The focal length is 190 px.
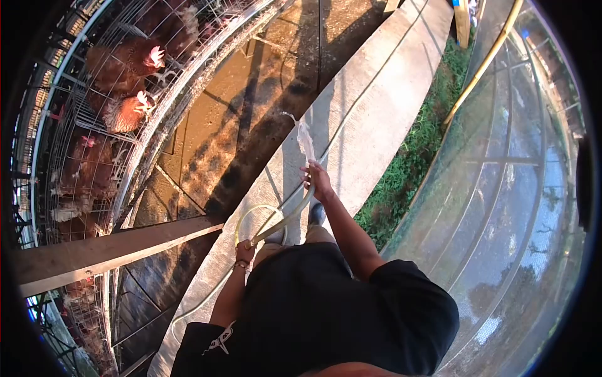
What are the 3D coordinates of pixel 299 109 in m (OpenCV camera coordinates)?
(0.043, -0.722, 1.827)

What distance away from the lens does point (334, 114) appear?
1.385 meters

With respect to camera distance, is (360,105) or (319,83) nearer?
(360,105)

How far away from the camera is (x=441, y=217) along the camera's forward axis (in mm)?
2031

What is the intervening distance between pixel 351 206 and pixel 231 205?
43.97 inches

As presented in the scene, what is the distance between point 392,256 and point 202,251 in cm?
194.9

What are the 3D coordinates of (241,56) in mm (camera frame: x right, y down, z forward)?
(-663, -1549, 1939)

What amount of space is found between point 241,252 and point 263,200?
0.775m

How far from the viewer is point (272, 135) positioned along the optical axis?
6.074 feet

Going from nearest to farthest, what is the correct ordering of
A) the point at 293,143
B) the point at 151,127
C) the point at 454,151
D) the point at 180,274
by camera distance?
the point at 151,127 → the point at 293,143 → the point at 454,151 → the point at 180,274

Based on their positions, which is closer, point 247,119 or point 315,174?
point 315,174

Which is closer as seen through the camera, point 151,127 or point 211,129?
point 151,127

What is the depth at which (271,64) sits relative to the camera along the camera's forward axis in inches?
76.19

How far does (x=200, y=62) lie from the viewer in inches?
20.29

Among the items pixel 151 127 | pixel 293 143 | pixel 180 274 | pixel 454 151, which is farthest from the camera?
pixel 180 274

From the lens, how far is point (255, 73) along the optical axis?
1.992 meters

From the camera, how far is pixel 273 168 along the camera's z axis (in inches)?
54.94

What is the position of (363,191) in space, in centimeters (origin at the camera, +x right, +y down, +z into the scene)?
(50.7, 6.9, 139.3)

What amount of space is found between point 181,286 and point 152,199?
1209 mm

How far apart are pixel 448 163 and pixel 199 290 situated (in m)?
2.881

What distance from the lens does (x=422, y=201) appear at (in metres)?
1.765

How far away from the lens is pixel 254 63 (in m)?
2.025

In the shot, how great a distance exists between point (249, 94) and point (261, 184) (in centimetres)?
119.6
